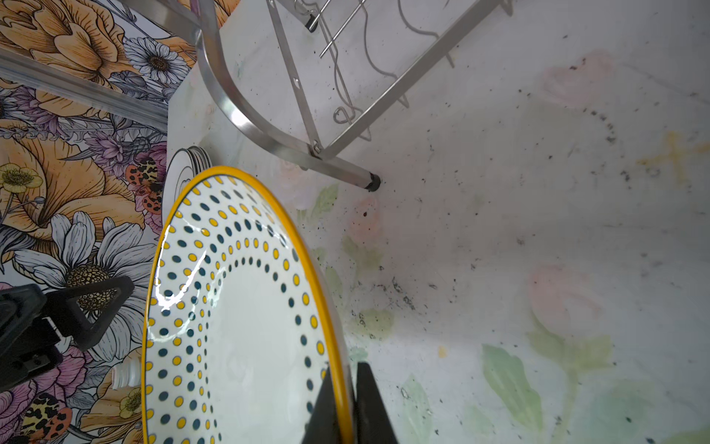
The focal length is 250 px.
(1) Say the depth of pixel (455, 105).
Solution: 20.3 centimeters
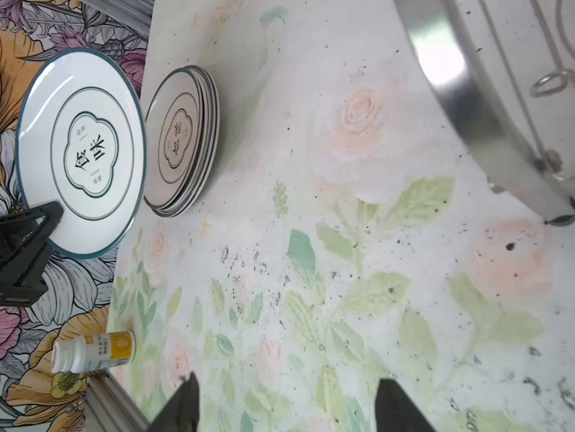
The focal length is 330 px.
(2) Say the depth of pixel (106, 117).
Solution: 30.1 centimeters
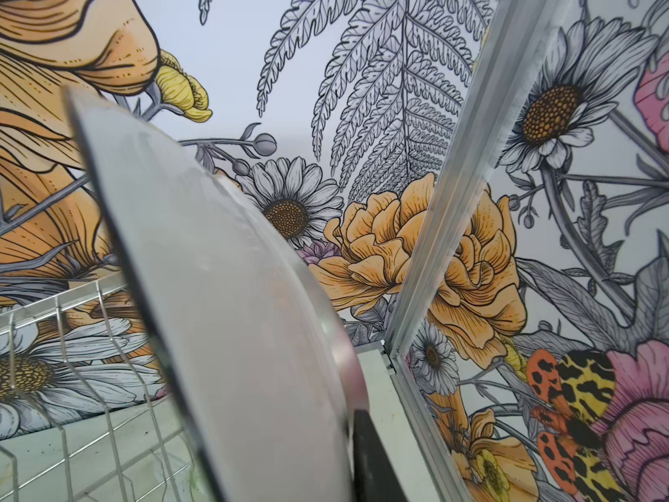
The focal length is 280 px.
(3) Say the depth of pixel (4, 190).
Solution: 22.7 centimeters
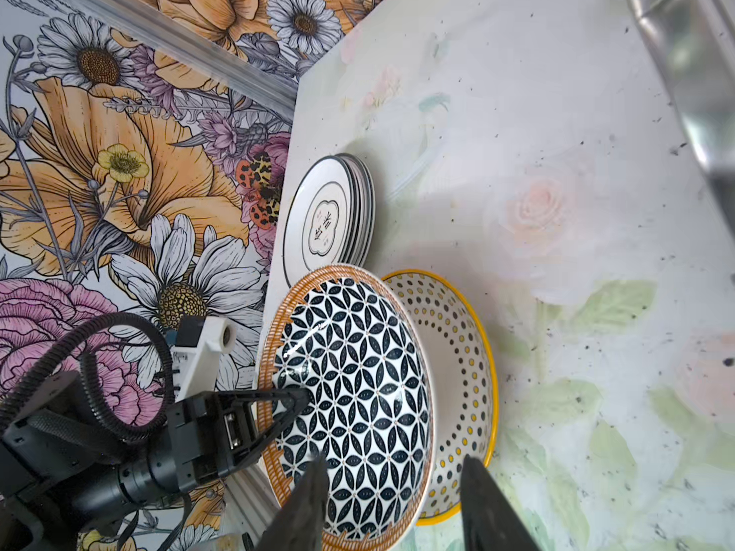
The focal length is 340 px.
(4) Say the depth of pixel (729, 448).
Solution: 15.6 centimeters
